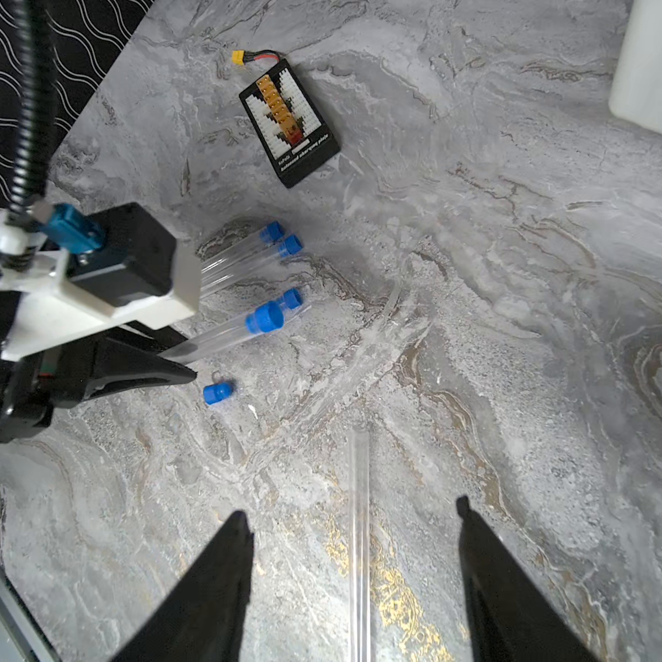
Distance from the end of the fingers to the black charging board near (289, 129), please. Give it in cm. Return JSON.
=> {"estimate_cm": 38}
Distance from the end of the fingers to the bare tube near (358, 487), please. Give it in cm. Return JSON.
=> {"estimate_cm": 19}
